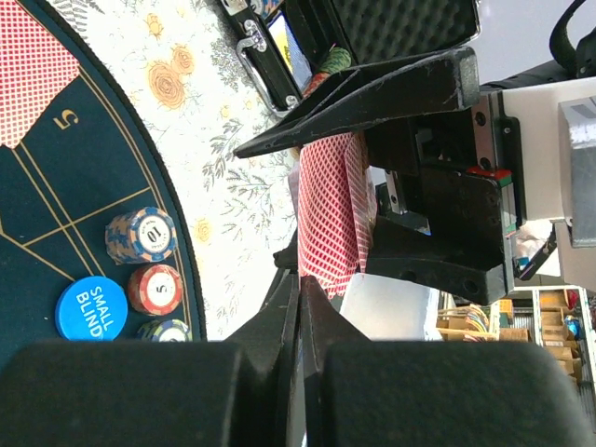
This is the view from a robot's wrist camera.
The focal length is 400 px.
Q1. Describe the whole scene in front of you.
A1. A table with a floral-patterned cover holds a dark poker mat with stacks of chips and a blue disc on it. A black robotic gripper on the right is holding a red-and-white checkered cloth, and another piece of similar patterned material lies on the mat. An open black case with foam lining is at the top, and shelves filled with items are in the background.

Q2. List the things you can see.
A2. I can see a dark poker mat, poker chips, a blue disc with writing, red-and-white checkered material, a floral table cover, a black foam-lined case, a robotic gripper and shelves in the background.

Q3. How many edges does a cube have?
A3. Twelve edges

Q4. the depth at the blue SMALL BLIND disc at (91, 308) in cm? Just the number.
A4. 28.1

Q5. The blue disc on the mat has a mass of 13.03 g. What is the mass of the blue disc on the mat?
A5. The blue disc has a mass of 13.03 g.

